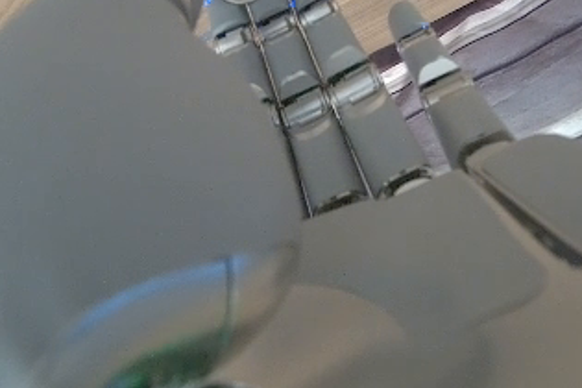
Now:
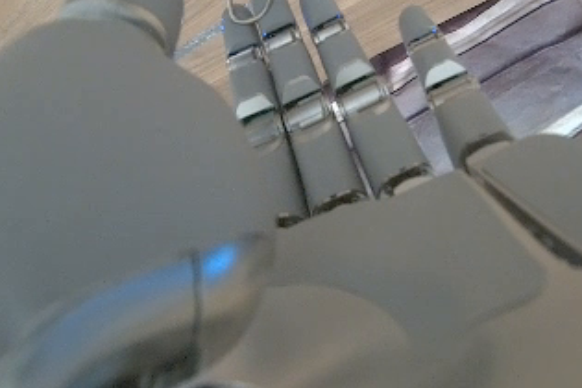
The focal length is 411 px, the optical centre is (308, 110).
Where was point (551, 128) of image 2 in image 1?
out of view
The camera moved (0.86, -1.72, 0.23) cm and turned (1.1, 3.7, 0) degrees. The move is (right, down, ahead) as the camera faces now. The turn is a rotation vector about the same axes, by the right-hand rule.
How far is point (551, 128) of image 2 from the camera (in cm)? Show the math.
Same point in image 1: out of view, so can't triangulate
Depth by eye ~ 51.9 cm
